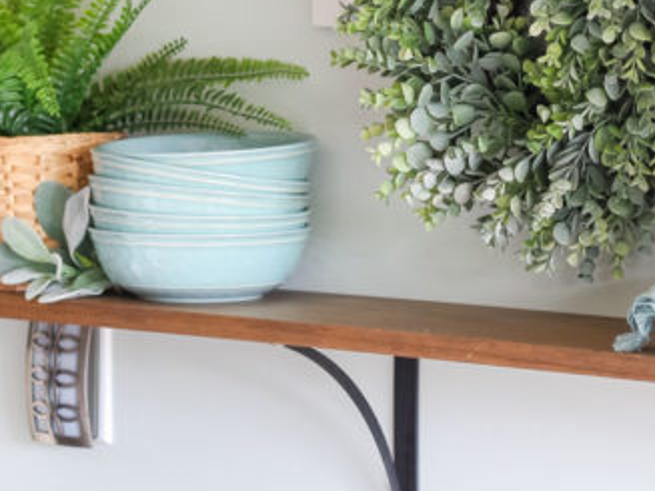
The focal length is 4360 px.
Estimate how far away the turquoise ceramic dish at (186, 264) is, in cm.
334.9
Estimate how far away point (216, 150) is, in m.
3.380
